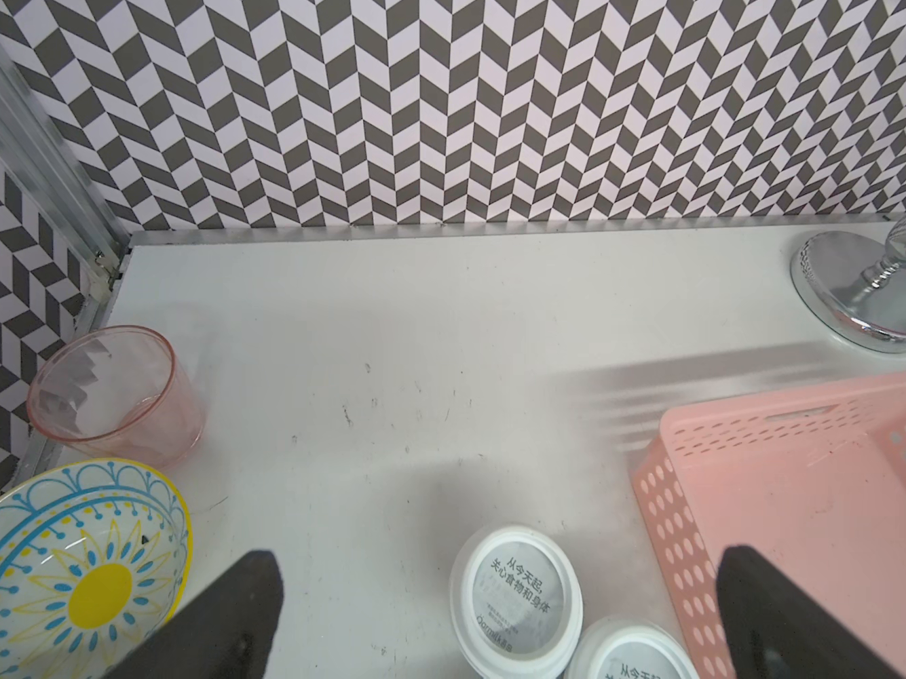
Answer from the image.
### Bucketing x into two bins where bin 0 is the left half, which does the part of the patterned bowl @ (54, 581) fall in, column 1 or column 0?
column 0

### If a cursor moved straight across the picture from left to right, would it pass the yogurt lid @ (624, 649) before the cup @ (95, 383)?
no

